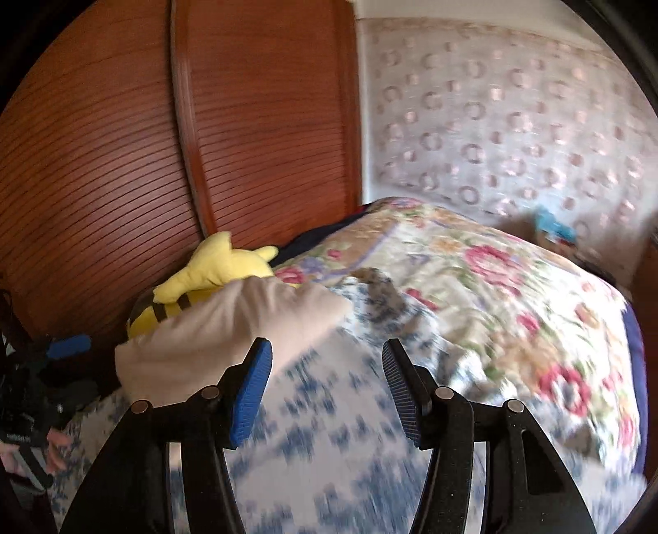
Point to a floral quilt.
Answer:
(494,288)

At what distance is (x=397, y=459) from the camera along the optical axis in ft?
0.759

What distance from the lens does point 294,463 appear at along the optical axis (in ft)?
0.770

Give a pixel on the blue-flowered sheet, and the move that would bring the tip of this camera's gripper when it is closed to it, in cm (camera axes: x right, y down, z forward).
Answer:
[329,431], offset (0.1, 14.4, 13.8)

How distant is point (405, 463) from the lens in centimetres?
22.6

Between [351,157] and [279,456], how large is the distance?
1.064 meters

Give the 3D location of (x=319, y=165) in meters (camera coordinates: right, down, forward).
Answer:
(-0.031, -0.426, 0.878)

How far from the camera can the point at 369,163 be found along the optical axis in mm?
1875

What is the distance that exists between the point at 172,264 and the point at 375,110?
1747mm

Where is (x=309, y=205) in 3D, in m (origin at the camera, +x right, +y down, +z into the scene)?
(-0.068, -0.279, 0.922)

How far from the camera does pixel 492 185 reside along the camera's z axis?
4.422ft

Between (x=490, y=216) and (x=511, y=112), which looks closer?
(x=511, y=112)

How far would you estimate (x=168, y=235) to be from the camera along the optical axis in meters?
0.571

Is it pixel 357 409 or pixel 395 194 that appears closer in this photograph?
pixel 357 409

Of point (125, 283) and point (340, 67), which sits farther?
point (340, 67)

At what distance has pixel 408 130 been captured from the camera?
1524 mm

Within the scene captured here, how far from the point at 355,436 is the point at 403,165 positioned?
185.1cm

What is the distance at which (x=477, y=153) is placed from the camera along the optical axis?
1304 millimetres

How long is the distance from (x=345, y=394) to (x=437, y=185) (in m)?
1.717
